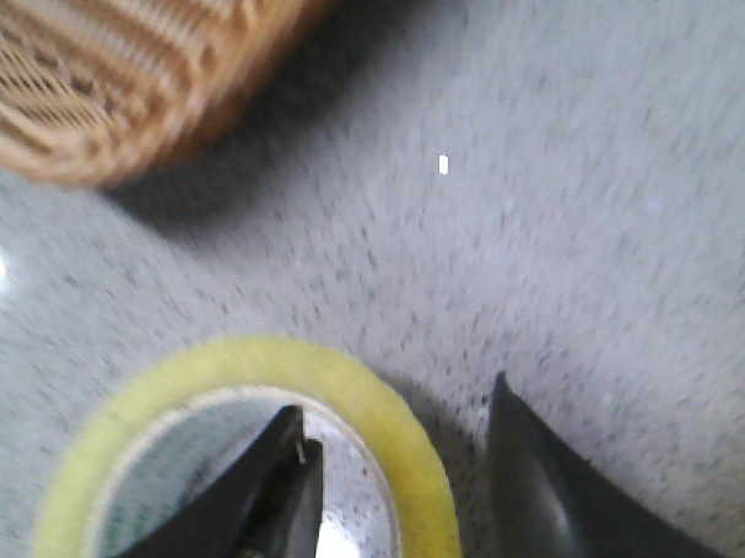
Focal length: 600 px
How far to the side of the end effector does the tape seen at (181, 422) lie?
6.0 cm left or so.
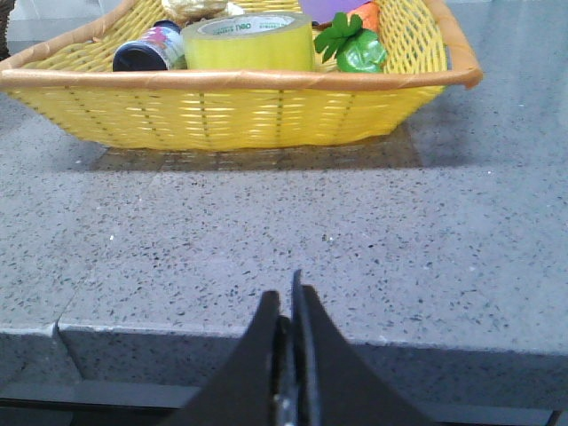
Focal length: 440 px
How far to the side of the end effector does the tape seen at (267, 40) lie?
1.5 cm left or so.
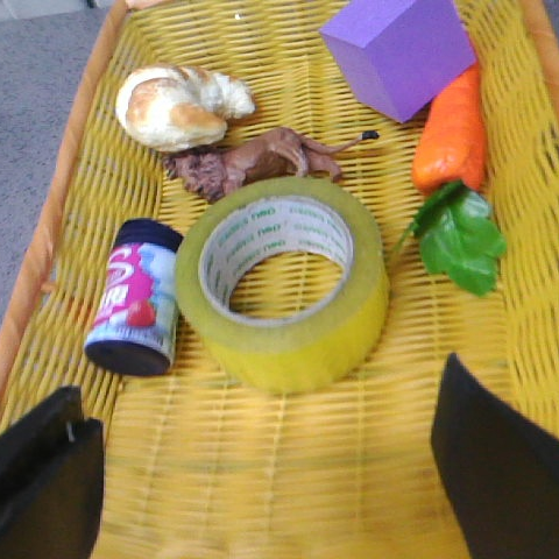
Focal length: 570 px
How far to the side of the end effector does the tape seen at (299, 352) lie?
1.9 cm right or so.
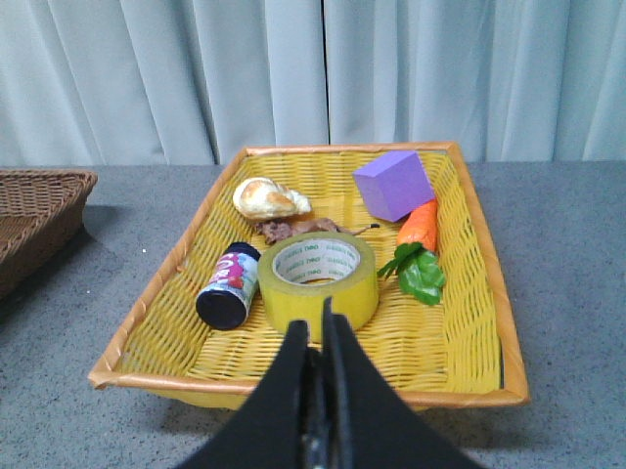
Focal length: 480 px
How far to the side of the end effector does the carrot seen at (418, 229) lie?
10.6 cm right or so.
